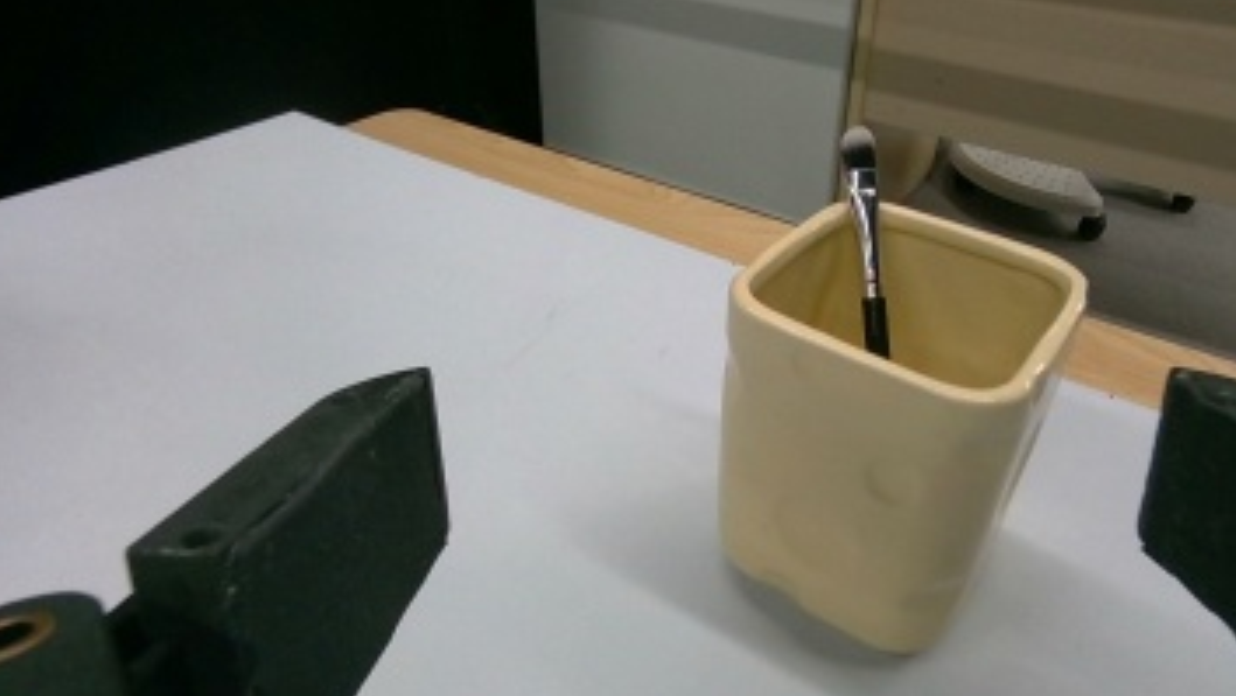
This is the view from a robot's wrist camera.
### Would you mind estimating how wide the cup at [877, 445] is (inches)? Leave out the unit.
3.1

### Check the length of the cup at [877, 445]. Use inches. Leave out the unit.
4.9

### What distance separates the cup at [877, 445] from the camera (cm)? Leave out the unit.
18.5

